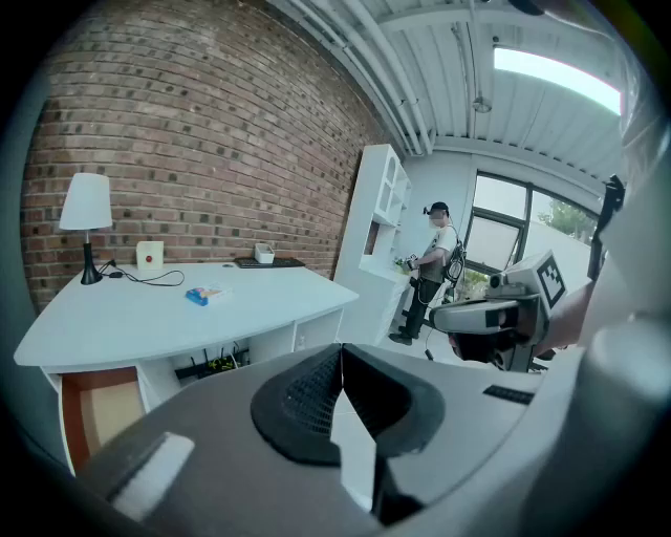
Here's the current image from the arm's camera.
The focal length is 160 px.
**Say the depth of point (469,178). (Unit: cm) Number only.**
178.3

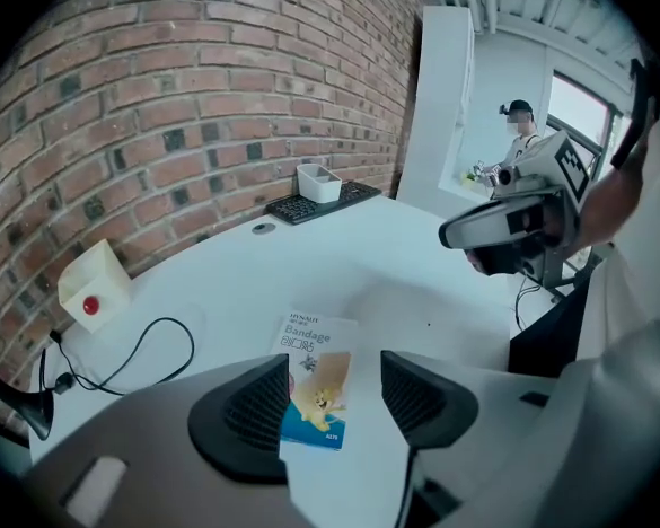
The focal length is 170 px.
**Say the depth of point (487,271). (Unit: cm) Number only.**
16.0

